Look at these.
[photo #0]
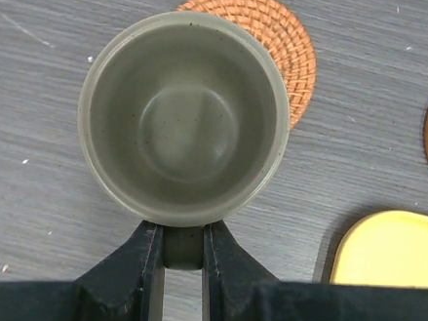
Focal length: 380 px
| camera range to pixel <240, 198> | 5 inches |
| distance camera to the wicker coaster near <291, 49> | 9 inches |
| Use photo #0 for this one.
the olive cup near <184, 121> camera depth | 5 inches |
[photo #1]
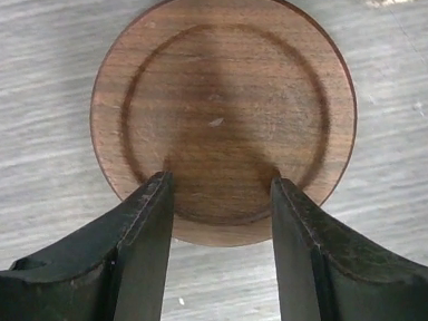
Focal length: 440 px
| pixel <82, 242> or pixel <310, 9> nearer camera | Pixel <82, 242> |
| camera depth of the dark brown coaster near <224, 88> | 6 inches |
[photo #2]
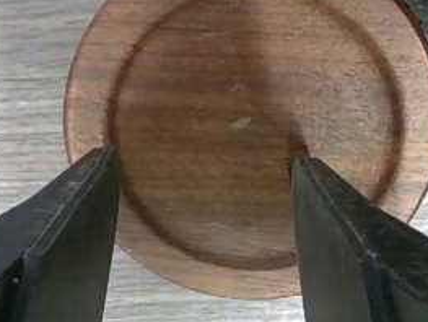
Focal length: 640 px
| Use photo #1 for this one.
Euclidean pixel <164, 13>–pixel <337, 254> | 4 inches |
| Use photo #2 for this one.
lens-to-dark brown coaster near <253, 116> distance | 6 inches |
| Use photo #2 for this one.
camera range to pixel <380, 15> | 5 inches |
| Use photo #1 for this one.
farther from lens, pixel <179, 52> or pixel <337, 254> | Pixel <179, 52> |
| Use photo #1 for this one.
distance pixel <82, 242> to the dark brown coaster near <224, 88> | 3 inches |
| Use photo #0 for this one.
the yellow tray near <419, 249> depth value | 9 inches |
